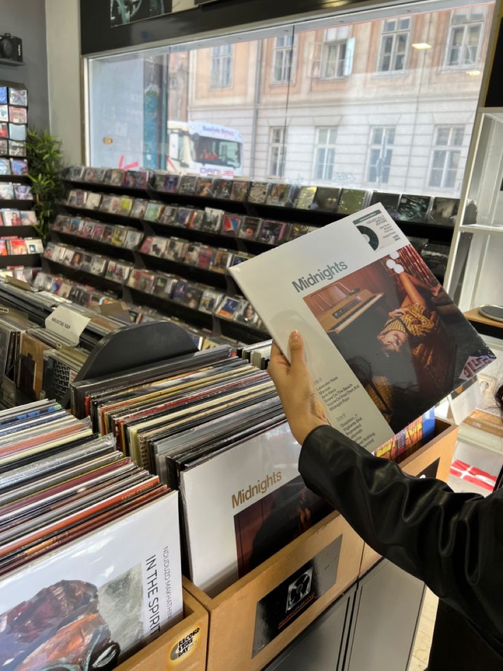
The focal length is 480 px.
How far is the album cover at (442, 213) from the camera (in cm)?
267.8
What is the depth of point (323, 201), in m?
3.19
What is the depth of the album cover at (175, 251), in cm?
415.2
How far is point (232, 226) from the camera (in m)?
3.72
